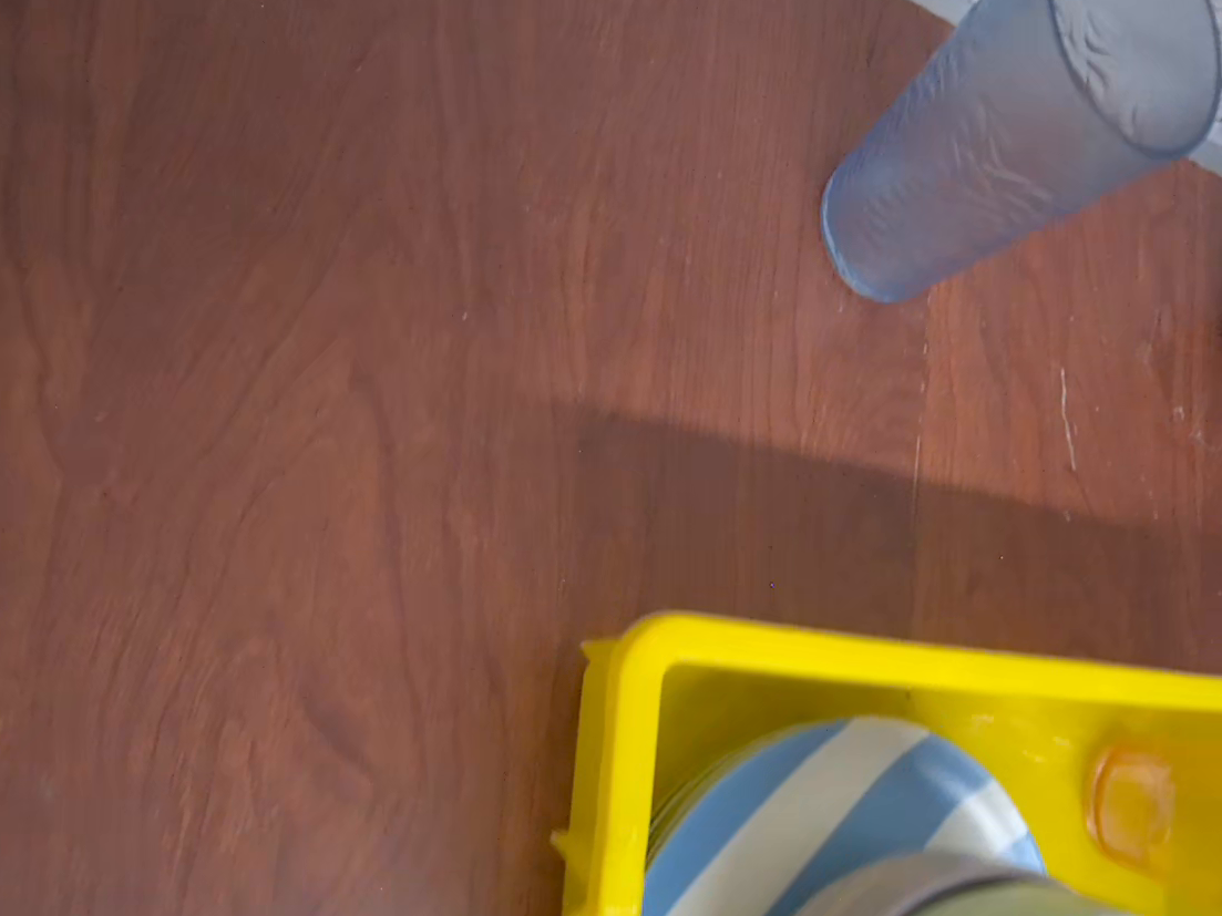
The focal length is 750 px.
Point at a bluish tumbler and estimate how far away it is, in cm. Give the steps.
Position in the image: (1064, 95)
Edge pixels: (942, 45), (1111, 189)
Apparent size = √((1111 - 942)² + (189 - 45)²) = 222 px
True size ≈ 7.4 cm
Distance = focal length · true size / apparent size = 750 · 7.4 / 222 = 25.0 cm
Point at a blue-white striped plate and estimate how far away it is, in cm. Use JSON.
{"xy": [856, 793], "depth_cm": 28.0}
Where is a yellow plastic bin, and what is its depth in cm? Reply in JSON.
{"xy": [665, 672], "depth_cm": 20.7}
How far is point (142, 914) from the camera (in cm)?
23.4
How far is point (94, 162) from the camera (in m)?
0.244
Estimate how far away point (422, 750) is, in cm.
27.0
